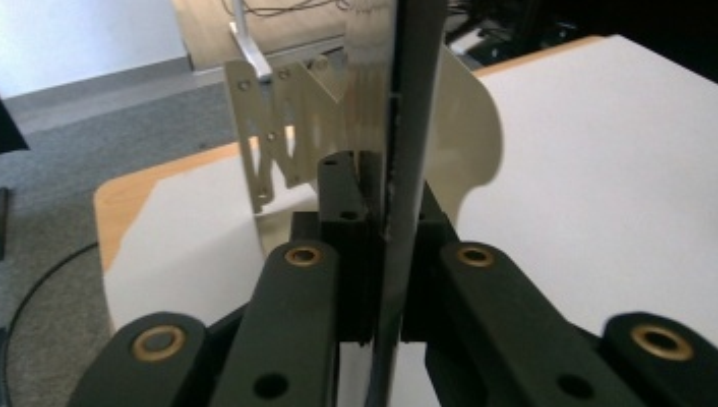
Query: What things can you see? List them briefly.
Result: I see black gripper jaws, a shiny upright strip, beige plate-like parts, a table with a white surface, a grey floor, a pale wall and cables.
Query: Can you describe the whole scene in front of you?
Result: My dark gripper is in the foreground, with a flat, shiny upright piece between its jaws. Behind it are beige, plate-like parts, one with cut-out slots and holes, above a table with a wood-coloured edge and a white surface. Beyond the table I can see a grey floor, a pale wall and some cables.
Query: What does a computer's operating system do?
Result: It manages the computer's hardware and lets other programs run on it.
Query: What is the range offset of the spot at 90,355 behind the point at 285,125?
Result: 62.0cm
